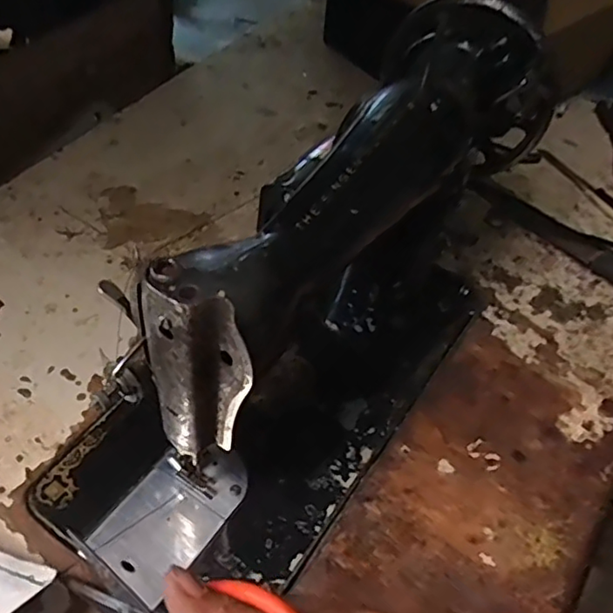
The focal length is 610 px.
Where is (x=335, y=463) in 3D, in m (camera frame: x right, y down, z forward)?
(0.020, 0.113, 0.427)

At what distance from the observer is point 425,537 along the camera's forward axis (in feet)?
1.300

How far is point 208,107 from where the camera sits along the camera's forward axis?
0.678 meters

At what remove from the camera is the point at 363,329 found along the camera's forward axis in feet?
1.634

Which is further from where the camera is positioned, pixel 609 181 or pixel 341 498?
pixel 609 181

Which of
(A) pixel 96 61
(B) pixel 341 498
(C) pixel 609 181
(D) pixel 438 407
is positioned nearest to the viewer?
(B) pixel 341 498

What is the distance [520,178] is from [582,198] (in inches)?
2.56

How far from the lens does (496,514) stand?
0.413m

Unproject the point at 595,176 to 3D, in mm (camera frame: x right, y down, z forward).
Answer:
(305, -134, 679)

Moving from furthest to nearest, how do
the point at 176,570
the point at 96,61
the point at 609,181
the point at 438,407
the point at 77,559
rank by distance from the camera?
the point at 96,61, the point at 609,181, the point at 438,407, the point at 77,559, the point at 176,570

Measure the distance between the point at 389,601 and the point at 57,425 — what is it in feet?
0.836

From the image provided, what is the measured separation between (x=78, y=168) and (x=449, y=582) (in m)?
0.494

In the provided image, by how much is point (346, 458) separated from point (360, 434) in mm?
23

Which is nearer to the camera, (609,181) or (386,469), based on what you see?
(386,469)

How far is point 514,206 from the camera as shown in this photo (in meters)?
0.618

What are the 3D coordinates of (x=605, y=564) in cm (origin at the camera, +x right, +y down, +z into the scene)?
(56.5, 49.1, 114.0)

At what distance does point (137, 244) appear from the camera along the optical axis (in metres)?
0.542

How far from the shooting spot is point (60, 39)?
730 mm

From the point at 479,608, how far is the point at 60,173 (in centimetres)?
51.7

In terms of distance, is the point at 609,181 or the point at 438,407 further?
the point at 609,181

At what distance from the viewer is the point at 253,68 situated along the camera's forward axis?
0.744m

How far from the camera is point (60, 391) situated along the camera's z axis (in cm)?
43.7

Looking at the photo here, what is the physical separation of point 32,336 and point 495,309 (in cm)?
38.8
